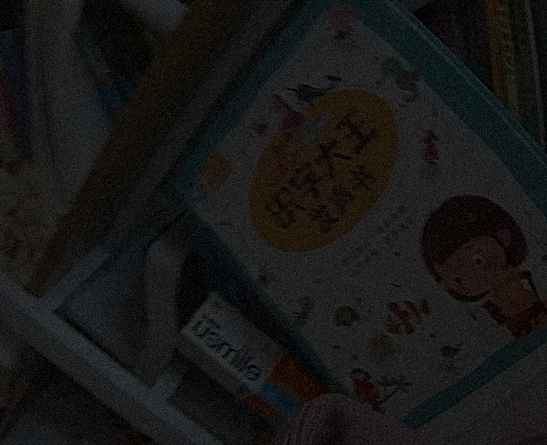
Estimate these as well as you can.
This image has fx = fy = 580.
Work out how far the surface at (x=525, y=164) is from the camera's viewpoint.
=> 355 mm or so.
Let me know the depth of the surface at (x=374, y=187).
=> Estimated at 412 mm.
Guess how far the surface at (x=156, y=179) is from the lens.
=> Its depth is about 587 mm.
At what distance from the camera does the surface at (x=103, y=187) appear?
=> It's about 486 mm away.
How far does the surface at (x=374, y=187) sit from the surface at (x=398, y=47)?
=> Somewhere around 100 mm.
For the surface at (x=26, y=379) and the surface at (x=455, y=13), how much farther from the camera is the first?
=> The surface at (x=26, y=379) is farther by 276 mm.
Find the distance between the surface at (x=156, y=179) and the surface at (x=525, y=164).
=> 361 mm or so.
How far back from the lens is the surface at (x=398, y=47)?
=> Its depth is about 382 mm.
